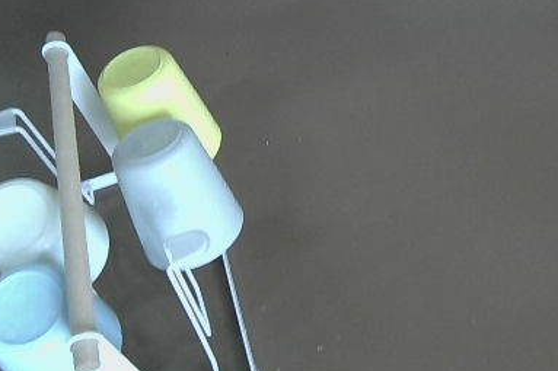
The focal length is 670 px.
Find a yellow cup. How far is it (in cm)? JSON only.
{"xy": [146, 88], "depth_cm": 45.7}
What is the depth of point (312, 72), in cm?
66.4
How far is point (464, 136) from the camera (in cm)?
59.9
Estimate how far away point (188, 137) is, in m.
0.431
